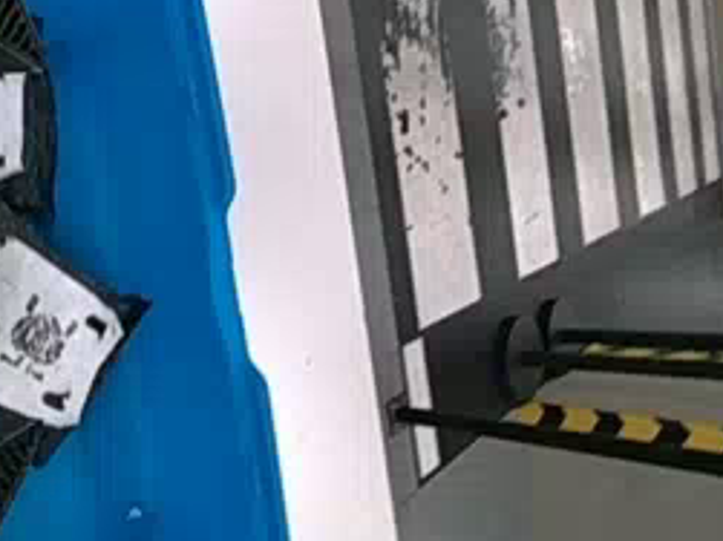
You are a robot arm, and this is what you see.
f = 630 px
### i need the depth for the spot at pixel (x=698, y=197)
It's about 5.10 m away.

### Where along the depth axis is the spot at pixel (x=205, y=145), counting from the camera?
Depth: 0.27 m.

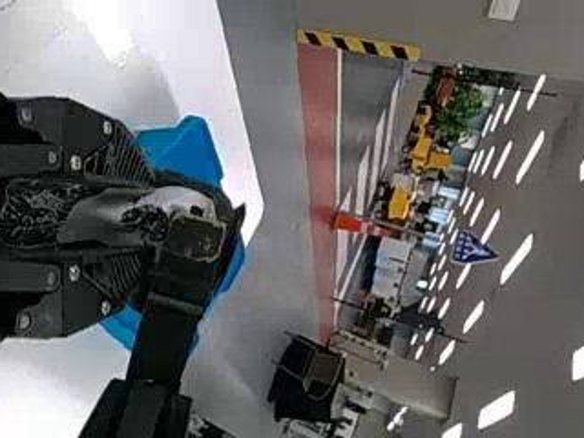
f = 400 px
### i need the depth for the spot at pixel (x=413, y=152)
It's about 9.88 m away.

### Where along the depth axis is the spot at pixel (x=448, y=90), counting from the camera?
Depth: 10.68 m.

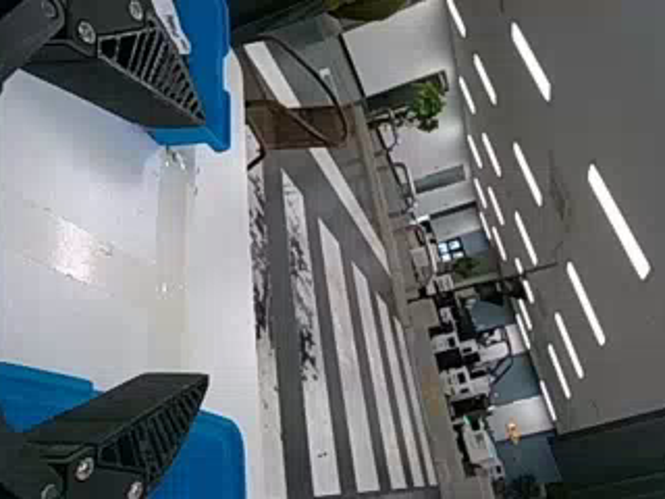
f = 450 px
### i need the depth for the spot at pixel (x=454, y=233)
It's about 8.53 m away.

### Where along the depth axis is the spot at pixel (x=337, y=290), counting from the camera?
Depth: 4.01 m.

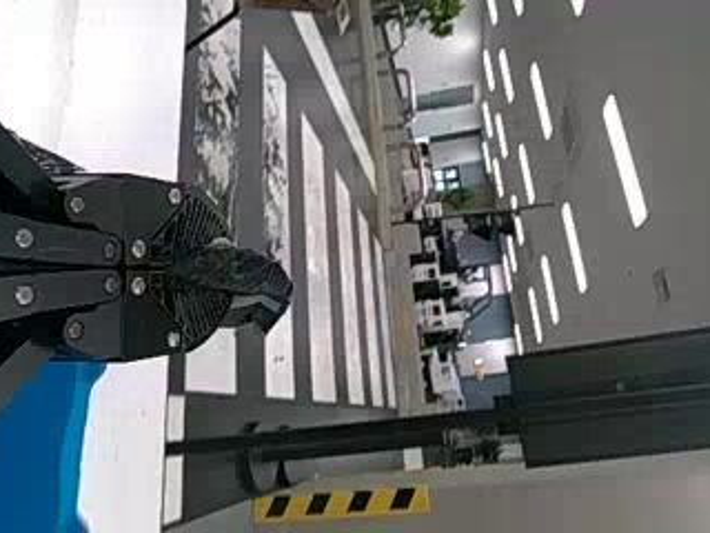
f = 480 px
### i need the depth for the spot at pixel (x=427, y=52)
It's about 8.29 m away.

### Where along the depth axis is the spot at pixel (x=280, y=132), counting from the camera?
Depth: 3.33 m.

